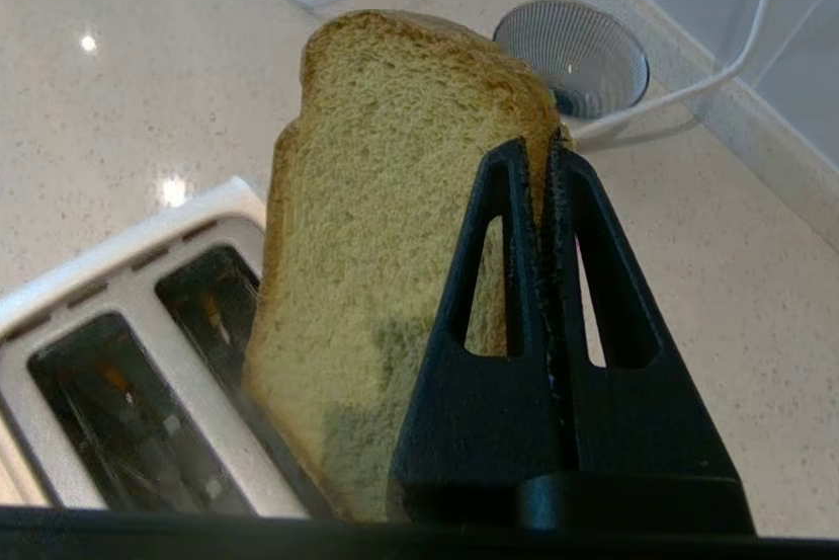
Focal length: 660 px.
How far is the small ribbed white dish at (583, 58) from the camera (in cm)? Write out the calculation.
Actual size ≈ 11.0 cm
Edge pixels: (530, 1), (629, 108)
Size in the image = sqrt((629 - 530)^2 + (108 - 1)^2) = 146 px
Distance from the camera = focal length * actual size / size in the image = 660 * 11.0 / 146 = 49.7 cm
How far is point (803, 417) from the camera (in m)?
0.414
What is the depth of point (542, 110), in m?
0.117
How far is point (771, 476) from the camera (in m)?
0.390
